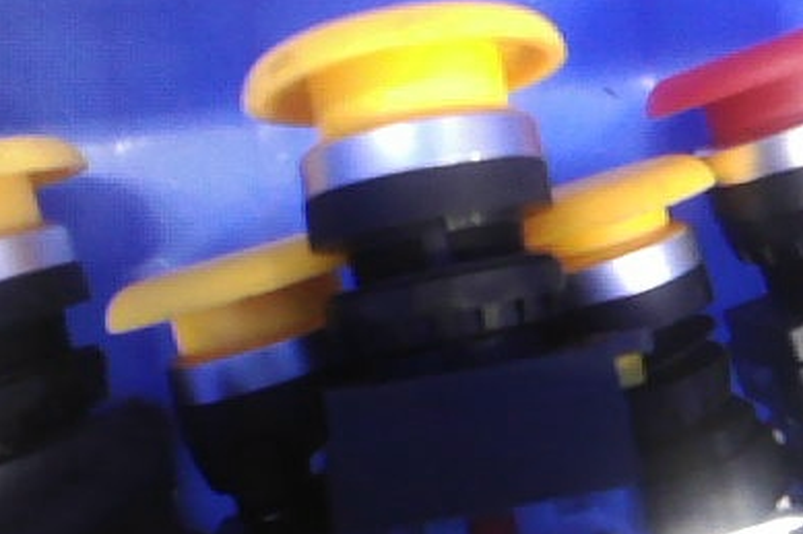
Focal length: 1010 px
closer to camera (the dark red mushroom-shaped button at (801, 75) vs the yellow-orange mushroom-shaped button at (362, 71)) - The yellow-orange mushroom-shaped button.
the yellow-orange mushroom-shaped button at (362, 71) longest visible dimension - 3.8 cm.
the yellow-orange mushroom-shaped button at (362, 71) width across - 1.3 cm.
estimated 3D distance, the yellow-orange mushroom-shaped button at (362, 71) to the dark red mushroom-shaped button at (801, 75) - 6.4 cm.
